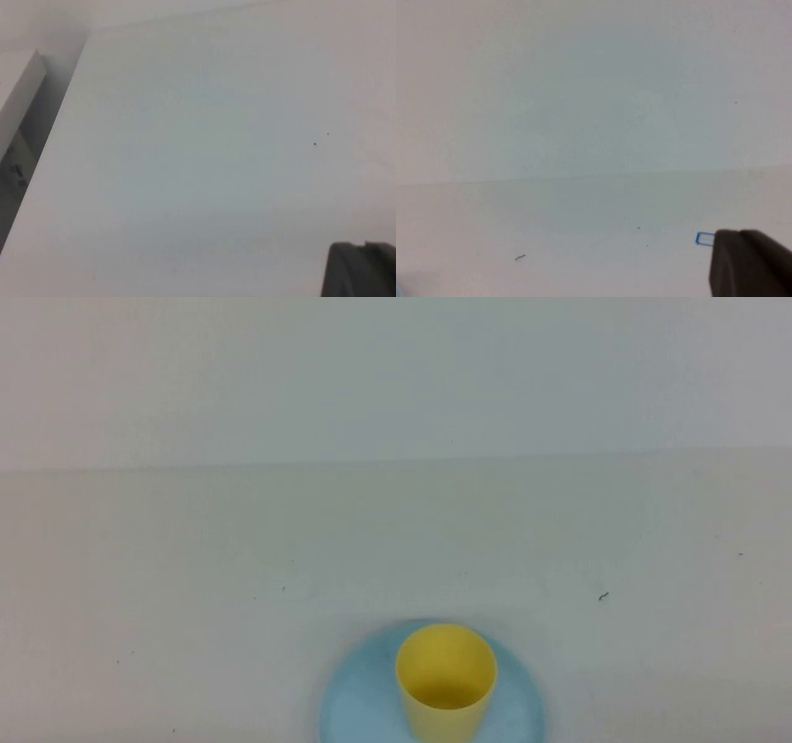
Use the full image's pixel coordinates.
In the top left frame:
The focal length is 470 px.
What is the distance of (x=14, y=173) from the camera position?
581mm

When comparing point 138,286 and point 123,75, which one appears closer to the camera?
point 138,286

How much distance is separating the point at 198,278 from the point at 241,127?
15.0cm

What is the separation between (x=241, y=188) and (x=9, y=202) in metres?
0.342

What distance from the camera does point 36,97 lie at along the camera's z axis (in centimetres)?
66.3

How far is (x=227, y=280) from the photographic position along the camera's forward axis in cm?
28.1

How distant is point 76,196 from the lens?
368mm

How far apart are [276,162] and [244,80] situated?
124mm

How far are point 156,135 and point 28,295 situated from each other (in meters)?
0.168

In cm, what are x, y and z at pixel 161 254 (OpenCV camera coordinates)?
(-2.4, 6.9, 30.6)

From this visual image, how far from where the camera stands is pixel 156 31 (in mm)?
576

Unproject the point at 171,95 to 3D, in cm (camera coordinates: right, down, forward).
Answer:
(-2.5, -5.1, 45.6)

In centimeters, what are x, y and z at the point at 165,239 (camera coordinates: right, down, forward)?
(-2.2, 6.1, 31.6)

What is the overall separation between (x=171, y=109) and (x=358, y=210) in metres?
0.200

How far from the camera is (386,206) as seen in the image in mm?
300

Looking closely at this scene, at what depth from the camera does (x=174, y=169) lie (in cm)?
37.0

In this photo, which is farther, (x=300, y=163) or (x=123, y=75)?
(x=123, y=75)

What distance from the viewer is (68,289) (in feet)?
0.984

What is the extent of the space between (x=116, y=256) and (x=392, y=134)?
0.705 ft

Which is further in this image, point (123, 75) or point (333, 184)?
point (123, 75)

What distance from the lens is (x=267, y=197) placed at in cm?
32.7
